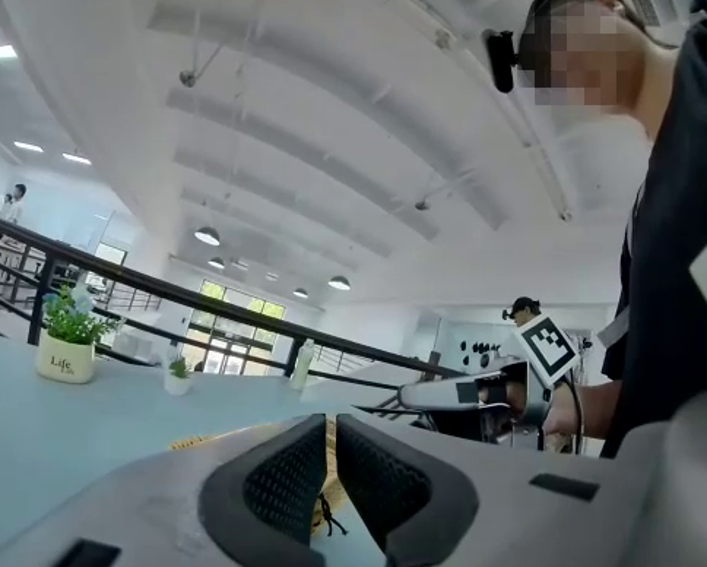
* **pixel column 260, row 243 vs pixel column 481, row 133 nearer:** pixel column 481, row 133
* **pixel column 370, row 136 vs pixel column 491, row 244 nearer:** pixel column 370, row 136
* **pixel column 273, row 136 vs pixel column 333, row 228 nearer:** pixel column 273, row 136
* **pixel column 526, row 241 distance from viewpoint (metres):** 3.3
* **measured distance pixel column 333, row 228 to pixel column 526, row 241 (metres):** 3.8
